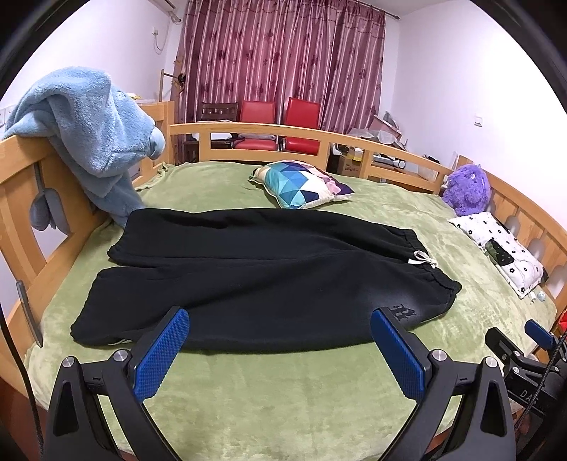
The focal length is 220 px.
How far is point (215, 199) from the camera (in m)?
0.802
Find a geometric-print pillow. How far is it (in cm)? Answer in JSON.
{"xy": [301, 184], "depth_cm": 77.8}
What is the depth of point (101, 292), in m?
0.338
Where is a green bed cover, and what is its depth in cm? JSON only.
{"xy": [276, 390], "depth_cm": 28.3}
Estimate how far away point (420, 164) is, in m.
1.163
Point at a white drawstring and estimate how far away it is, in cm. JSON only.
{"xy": [422, 259], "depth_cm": 56.4}
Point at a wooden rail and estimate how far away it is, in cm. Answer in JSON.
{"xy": [284, 133], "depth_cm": 105.2}
